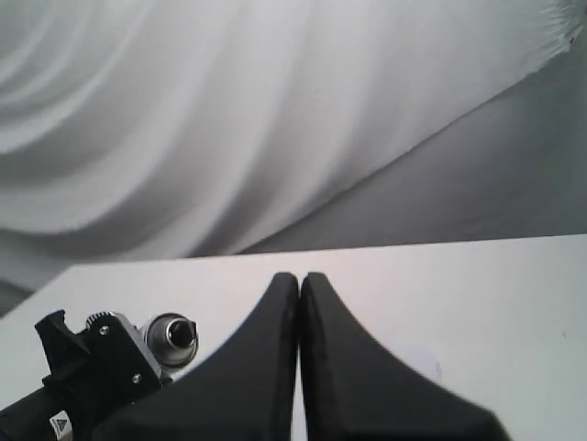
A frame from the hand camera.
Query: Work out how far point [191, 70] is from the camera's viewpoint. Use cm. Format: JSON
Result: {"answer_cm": 101}
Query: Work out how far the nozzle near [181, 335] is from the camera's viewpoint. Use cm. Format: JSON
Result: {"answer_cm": 45}
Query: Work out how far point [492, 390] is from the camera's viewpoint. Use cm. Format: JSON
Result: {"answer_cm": 46}
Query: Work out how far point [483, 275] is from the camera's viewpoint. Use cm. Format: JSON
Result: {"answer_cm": 61}
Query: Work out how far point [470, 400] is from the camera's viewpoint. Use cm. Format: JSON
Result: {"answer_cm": 46}
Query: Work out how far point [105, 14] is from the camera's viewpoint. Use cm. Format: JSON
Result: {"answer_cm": 102}
